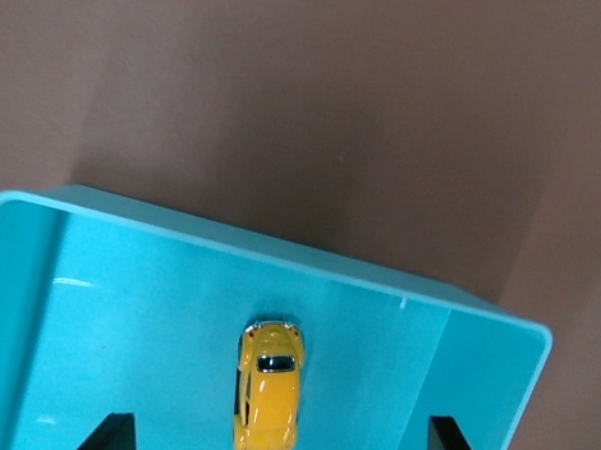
What side-to-side motion aligns the claw with the cyan bin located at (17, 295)? No need to be exact. Left: 162 mm
For the gripper to line up with the cyan bin, what vertical move in the tool frame is needed? No need to be exact. Up: 18 mm
Looking at the image, how far left or right of the fingertips is the yellow beetle car? No need to be exact. Left: 21 mm
Could you estimate how far the cyan bin is from the camera? No need to be exact. About 285 mm
